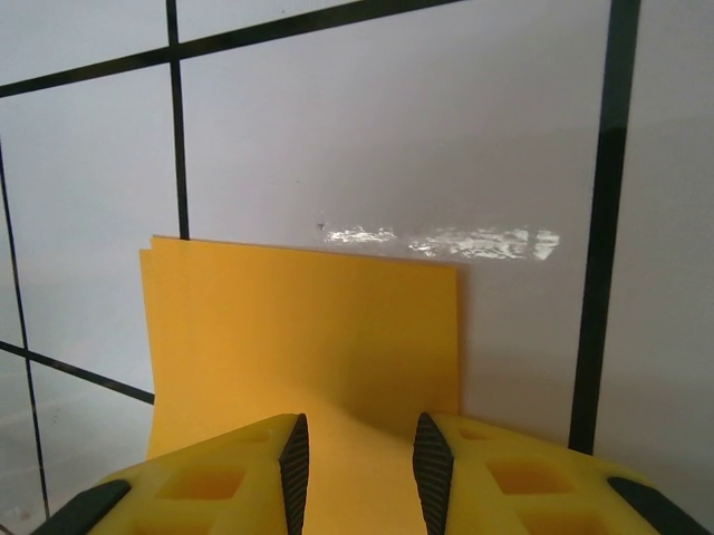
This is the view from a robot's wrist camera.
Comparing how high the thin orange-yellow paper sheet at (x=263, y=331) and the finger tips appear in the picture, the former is higher.
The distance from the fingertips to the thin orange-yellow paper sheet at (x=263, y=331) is 36 millimeters.
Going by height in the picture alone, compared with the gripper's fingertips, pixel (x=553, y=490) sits lower.
